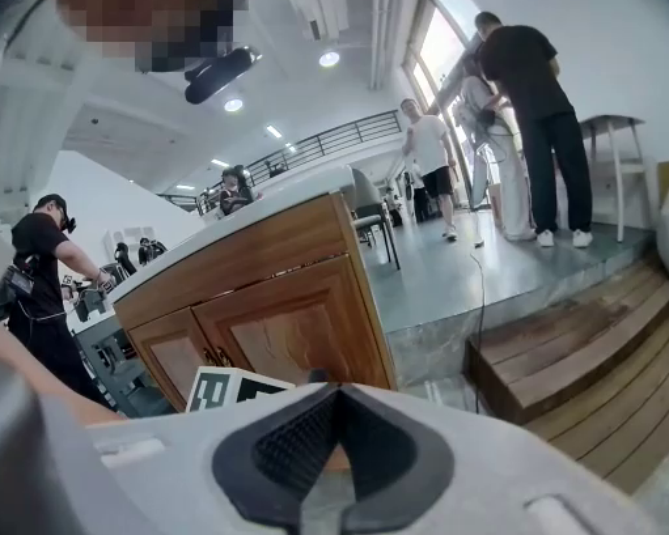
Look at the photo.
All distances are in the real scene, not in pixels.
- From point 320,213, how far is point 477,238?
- About 1.953 meters.
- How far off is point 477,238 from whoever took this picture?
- I'd estimate 1.620 meters.
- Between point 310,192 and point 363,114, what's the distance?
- Estimated: 7.122 meters.
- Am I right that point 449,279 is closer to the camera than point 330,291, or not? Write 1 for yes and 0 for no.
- 0
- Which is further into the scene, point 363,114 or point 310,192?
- I think point 363,114.
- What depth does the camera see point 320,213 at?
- 0.236 meters, roughly.
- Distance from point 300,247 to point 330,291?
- Somewhere around 0.067 meters.
